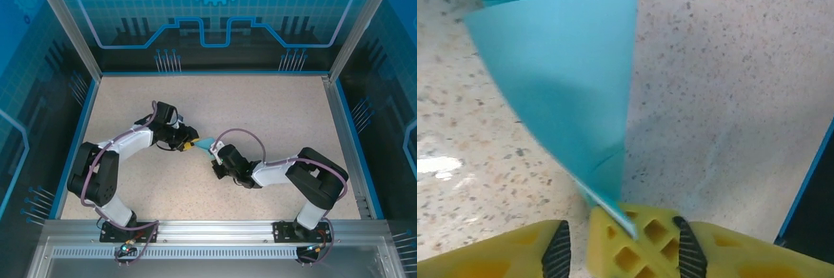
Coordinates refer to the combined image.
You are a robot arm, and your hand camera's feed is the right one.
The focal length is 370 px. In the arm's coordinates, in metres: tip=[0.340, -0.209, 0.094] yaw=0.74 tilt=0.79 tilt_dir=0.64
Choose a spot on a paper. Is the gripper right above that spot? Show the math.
Paper: pixel (568, 73)
Spot straight below the gripper: (473, 110)
Error right in the picture ≈ 0.044 m
Error up in the picture ≈ 0.002 m
Picture right, in the arm's axes = (cos(yaw), sin(yaw)) = (cos(0.74), sin(0.74)) = (0.738, 0.674)
Picture up, in the arm's axes = (-sin(yaw), cos(yaw)) = (-0.674, 0.738)
Move = error right × picture right + error up × picture up = 0.044 × (0.738, 0.674) + 0.002 × (-0.674, 0.738) = (0.031, 0.031) m
New position = tip + move = (0.340, -0.209) + (0.031, 0.031) = (0.371, -0.178) m
Distance to move = √(0.031² + 0.031²) = 0.044 m
Lined up (within 0.02 m)? 0.044 ≥ 0.02, so no
